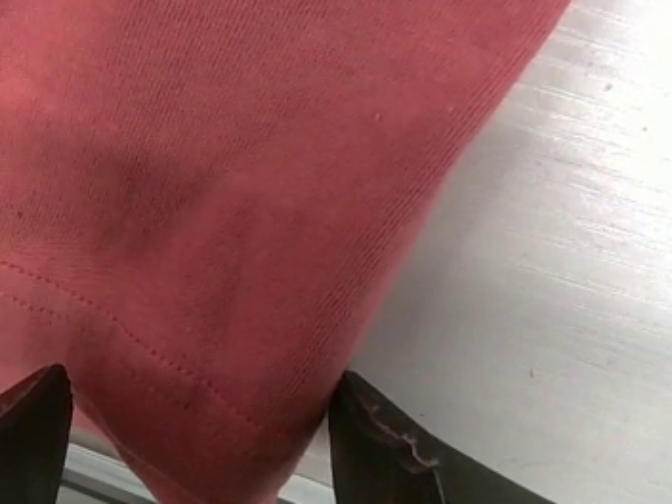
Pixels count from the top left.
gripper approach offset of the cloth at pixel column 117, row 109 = 2.1 cm
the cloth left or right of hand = Left
